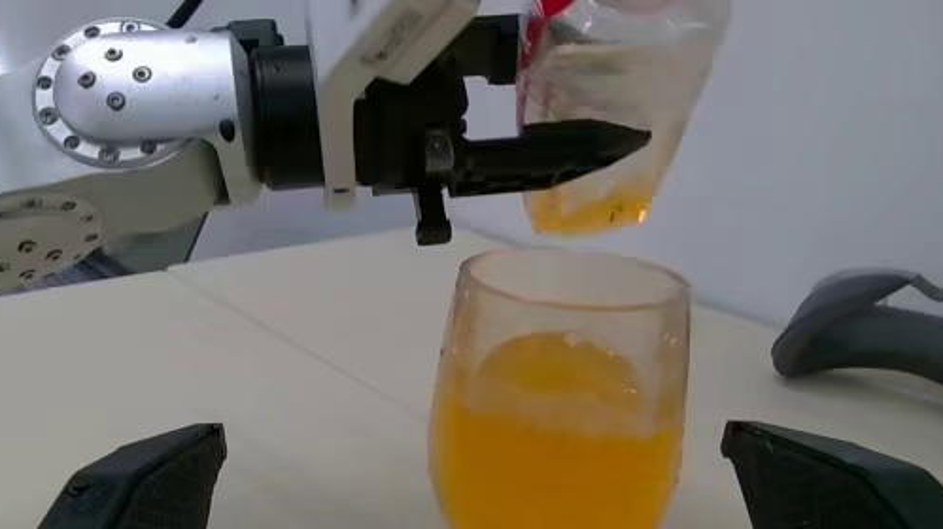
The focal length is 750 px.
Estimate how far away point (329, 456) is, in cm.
43.1
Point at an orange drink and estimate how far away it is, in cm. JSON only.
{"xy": [560, 473], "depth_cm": 17.7}
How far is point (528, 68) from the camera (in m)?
0.242
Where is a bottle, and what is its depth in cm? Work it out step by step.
Position in the image: (628, 57)
Opposite edges: (518, 79), (707, 79)
Span in pixels = 707 - 518 = 189 px
Real span ≈ 6.1 cm
Depth = focal length * real span / span in pixels = 750 * 6.1 / 189 = 24.2 cm
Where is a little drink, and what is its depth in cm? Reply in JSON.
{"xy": [590, 212], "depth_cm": 28.4}
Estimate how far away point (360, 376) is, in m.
0.536
